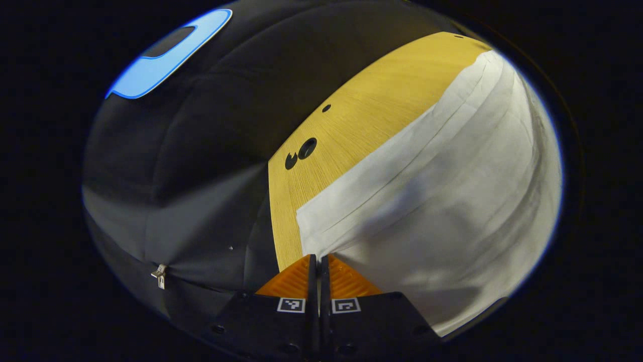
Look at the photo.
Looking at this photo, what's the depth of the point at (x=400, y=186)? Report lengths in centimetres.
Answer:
The depth is 14.8 centimetres.
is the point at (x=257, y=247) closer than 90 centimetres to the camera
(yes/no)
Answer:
yes
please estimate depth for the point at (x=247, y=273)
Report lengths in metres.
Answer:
The point at (x=247, y=273) sits about 0.411 metres away.
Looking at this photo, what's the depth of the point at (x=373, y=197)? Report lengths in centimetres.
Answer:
16.3 centimetres.
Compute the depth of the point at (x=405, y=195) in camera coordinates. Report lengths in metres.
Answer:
0.139 metres.
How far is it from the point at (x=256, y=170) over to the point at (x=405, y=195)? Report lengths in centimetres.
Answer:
Estimated: 44.2 centimetres.
